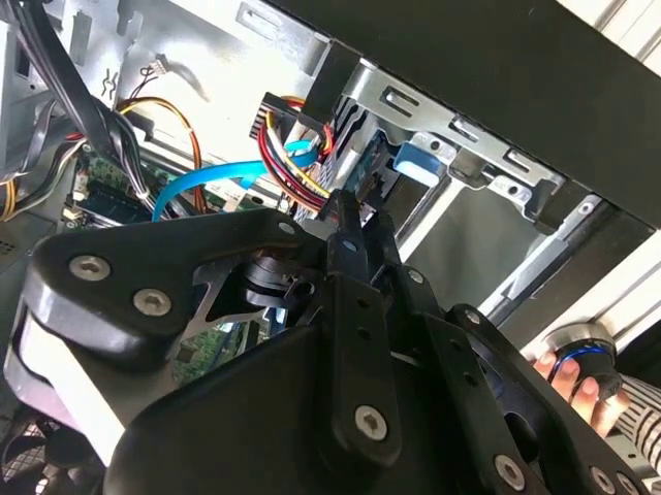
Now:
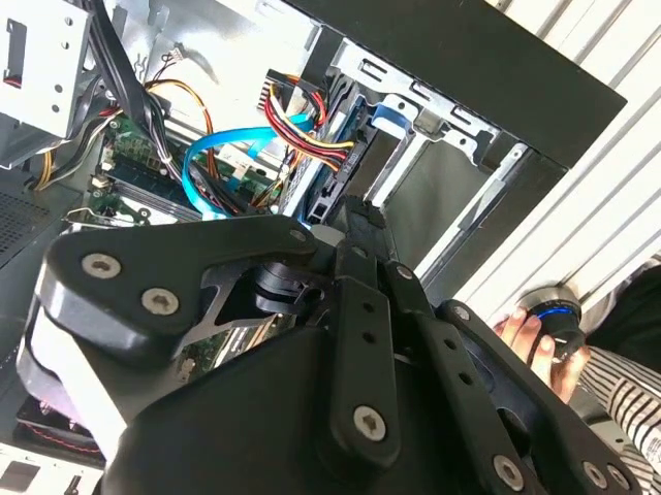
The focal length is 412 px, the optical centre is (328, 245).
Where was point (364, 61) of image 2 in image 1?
[387, 89]
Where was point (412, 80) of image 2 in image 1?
[453, 116]
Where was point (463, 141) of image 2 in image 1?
[513, 190]
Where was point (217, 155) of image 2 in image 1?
[204, 187]
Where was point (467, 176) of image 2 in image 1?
[504, 219]
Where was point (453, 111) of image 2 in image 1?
[507, 156]
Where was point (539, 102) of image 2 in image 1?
[627, 145]
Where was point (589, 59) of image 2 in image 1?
hidden
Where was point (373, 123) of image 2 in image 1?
[395, 166]
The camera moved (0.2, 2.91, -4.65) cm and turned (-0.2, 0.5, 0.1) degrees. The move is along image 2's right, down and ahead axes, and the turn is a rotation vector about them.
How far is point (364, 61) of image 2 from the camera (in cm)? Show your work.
In image 1: (387, 89)
Lens distortion: small
With the camera's turn undone = (387, 89) rotated by (0.2, -0.5, -0.1) degrees = (383, 87)
Parallax in y = 87 − 61 = 26 px
Pixels from centre = 87 − 245 = -158 px
Depth = (focal length × move down − pixels from centre × move ahead) ÷ parallax = (412 × 2.91 − (-158) × (-4.65)) ÷ 26 = (1198.92 − 734.7) ÷ 26 = 464.22 ÷ 26 = 17.9 cm
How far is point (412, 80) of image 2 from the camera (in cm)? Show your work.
In image 1: (453, 116)
Lens distortion: small
With the camera's turn undone = (453, 116) rotated by (0.2, -0.5, -0.1) degrees = (449, 115)
Parallax in x = 449 − 412 = 37 px
Pixels from centre = 449 − 328 = 121 px
Depth = (focal length × move right − pixels from centre × move ahead) ÷ parallax = (412 × 0.2 − 121 × (-4.65)) ÷ 37 = (82.4 − (-562.65)) ÷ 37 = 645.05 ÷ 37 = 17.4 cm
